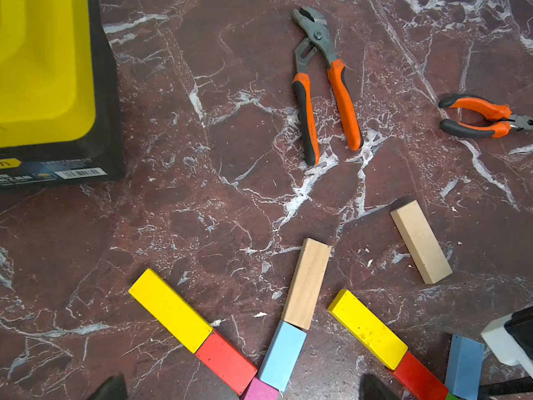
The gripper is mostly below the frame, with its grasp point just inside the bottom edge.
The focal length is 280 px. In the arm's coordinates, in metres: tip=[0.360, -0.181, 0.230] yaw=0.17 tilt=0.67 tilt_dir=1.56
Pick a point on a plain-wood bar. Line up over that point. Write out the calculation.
Plain-wood bar: pixel (421, 242)
Where the gripper would land: (214, 319)
Error right in the picture ≈ 0.242 m
Error up in the picture ≈ 0.078 m
Picture right, in the arm's axes = (cos(yaw), sin(yaw)) = (cos(0.17), sin(0.17)) = (0.986, 0.169)
Picture up, in the arm's axes = (-sin(yaw), cos(yaw)) = (-0.169, 0.986)
Move = error right × picture right + error up × picture up = 0.242 × (0.986, 0.169) + 0.078 × (-0.169, 0.986) = (0.225, 0.118) m
New position = tip + move = (0.360, -0.181) + (0.225, 0.118) = (0.585, -0.063) m
Distance to move = √(0.225² + 0.118²) = 0.254 m
Already lined up (within 0.02 m)? 0.254 ≥ 0.02, so no
